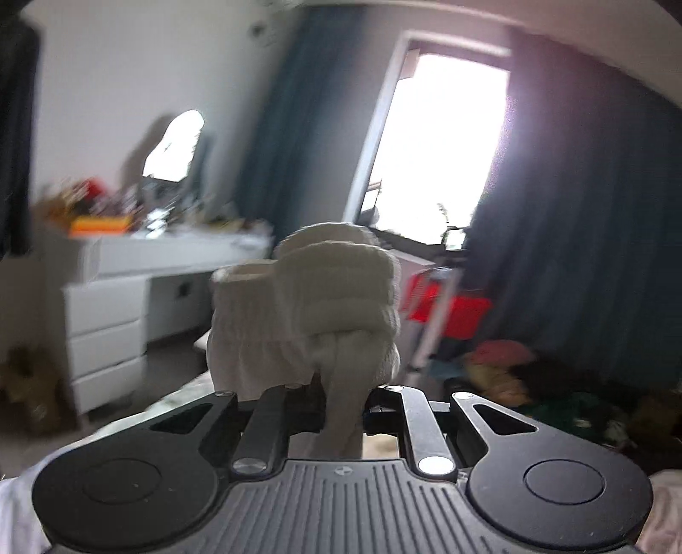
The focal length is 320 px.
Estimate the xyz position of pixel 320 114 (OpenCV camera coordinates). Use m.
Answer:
(-0.139, -1.112, 1.755)

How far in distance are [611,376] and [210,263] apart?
220.9 cm

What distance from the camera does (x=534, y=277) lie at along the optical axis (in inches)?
57.31

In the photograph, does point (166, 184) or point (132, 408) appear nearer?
point (132, 408)

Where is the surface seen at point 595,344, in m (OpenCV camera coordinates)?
(1.373, 0.277, 1.309)

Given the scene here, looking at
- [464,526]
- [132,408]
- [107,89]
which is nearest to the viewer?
[464,526]

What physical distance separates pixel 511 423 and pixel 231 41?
2.060 m

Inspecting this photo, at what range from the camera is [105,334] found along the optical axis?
94.6 cm

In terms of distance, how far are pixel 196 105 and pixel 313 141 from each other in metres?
0.745

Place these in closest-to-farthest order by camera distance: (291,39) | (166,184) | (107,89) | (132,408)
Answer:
(107,89) < (132,408) < (166,184) < (291,39)

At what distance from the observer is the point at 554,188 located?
4.420 ft

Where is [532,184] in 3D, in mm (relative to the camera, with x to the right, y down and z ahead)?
(1004, -577, 1399)

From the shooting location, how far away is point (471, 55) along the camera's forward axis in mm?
1506

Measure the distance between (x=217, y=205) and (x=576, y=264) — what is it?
208.3 cm

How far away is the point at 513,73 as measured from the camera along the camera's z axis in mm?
1340

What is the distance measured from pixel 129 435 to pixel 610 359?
1981 millimetres

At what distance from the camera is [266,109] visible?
1811 millimetres

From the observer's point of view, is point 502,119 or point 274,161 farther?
point 274,161

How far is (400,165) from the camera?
1813 mm

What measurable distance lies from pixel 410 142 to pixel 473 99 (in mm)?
500

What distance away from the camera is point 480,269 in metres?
1.532

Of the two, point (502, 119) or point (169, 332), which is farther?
point (169, 332)

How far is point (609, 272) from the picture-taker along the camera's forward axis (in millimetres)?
1257
